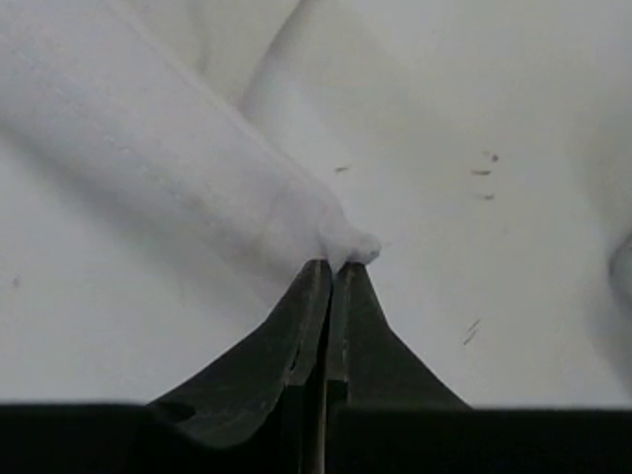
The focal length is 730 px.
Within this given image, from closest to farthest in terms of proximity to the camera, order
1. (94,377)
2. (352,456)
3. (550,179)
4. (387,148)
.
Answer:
(352,456)
(94,377)
(387,148)
(550,179)

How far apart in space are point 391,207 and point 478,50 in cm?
9.9

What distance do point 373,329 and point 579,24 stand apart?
35.7 cm

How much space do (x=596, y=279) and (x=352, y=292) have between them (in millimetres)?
339

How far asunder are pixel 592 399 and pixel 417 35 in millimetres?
240

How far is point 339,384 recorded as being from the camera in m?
0.085

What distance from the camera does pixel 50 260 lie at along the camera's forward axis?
13.17 inches

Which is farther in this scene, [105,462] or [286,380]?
[286,380]

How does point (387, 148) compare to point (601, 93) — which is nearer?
point (387, 148)

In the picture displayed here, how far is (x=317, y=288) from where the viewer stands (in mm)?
125

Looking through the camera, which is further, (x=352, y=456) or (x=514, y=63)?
(x=514, y=63)

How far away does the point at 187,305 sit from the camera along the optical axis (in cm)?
35.4

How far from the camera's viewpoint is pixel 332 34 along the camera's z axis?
14.21 inches

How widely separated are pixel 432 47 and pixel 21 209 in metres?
0.217

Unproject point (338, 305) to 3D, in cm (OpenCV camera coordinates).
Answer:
(0.4, 1.1, 11.8)

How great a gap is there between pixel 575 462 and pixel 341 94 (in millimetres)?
344

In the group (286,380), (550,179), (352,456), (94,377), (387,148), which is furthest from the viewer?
(550,179)

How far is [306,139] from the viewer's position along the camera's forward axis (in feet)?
1.191

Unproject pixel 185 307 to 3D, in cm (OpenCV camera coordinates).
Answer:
(-6.2, 3.3, 35.4)

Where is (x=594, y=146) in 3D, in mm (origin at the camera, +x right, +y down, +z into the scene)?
(164, -53, 413)

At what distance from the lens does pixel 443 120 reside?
1.257ft

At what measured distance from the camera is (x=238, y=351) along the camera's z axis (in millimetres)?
98

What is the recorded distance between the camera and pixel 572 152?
1.341 feet
